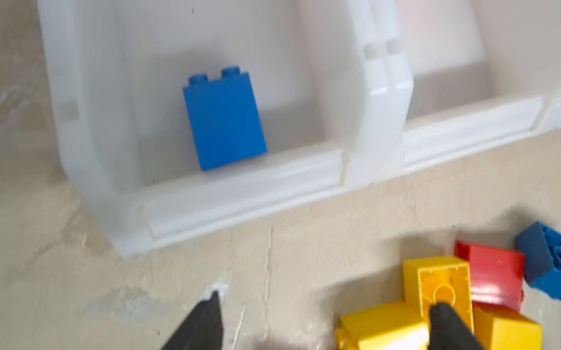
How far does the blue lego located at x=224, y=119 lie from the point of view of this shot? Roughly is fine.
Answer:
Roughly 19 cm from the viewpoint.
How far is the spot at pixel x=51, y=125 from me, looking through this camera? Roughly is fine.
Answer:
The depth is 22 cm.
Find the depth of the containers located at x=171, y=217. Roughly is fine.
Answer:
Maybe 19 cm.
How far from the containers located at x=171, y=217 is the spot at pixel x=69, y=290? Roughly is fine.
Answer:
approx 7 cm
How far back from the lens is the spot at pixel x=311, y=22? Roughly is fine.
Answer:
The camera is 21 cm from the spot at pixel x=311, y=22.
